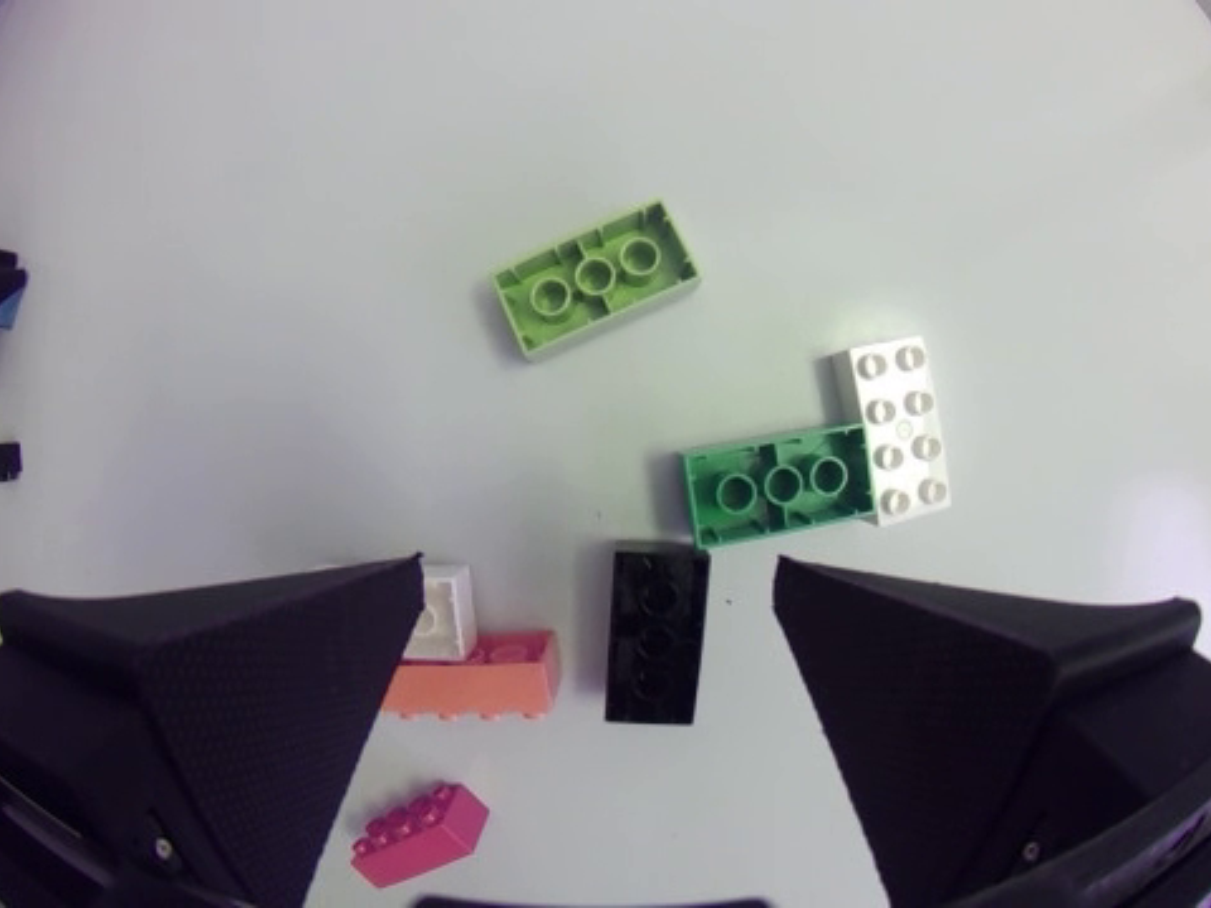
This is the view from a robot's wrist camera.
If the green long brick located at (619, 268) were picked up and set down at the white long plastic brick located at (884, 369), it would have traveled across the image to the right.
Answer: to be horizontally centred in the photo, the magenta long plastic brick located at (422, 833) moves right.
Toward the green long brick located at (619, 268), the magenta long plastic brick located at (422, 833) must move in the image in this vertical direction: up.
The vertical direction in the picture that takes the white long plastic brick located at (884, 369) to the magenta long plastic brick located at (422, 833) is down.
